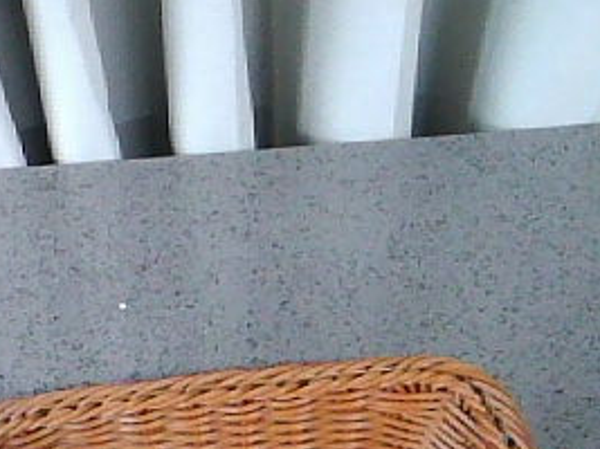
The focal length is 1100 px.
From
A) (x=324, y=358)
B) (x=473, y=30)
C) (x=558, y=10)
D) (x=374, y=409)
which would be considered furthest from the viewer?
(x=473, y=30)

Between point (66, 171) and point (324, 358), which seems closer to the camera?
point (324, 358)

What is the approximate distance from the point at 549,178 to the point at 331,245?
138mm

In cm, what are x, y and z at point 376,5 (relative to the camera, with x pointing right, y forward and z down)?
(4.0, 58.6, -11.5)

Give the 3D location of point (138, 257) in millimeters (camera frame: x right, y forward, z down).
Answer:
(-89, 600, 18)

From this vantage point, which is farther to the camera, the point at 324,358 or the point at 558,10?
the point at 558,10

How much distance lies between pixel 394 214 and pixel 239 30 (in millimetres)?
134

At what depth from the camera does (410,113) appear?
667mm

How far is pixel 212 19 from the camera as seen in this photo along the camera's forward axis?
58.5 cm

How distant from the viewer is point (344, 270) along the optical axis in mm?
595

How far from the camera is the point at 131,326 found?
56.7 cm

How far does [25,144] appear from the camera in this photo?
0.659m

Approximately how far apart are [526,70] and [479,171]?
63 mm

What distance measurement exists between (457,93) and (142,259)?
0.222m

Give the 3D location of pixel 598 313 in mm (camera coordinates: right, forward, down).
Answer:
(155, 578, 46)

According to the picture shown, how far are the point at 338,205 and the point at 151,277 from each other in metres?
0.116

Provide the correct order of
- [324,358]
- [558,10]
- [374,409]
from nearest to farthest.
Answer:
1. [374,409]
2. [324,358]
3. [558,10]

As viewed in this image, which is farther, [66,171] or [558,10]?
[66,171]

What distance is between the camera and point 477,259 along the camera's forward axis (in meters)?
0.602

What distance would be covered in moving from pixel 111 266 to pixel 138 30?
0.436 ft

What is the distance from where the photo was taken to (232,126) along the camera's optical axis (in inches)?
25.55

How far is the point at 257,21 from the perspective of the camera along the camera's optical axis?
614 mm

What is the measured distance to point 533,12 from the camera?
2.003 feet
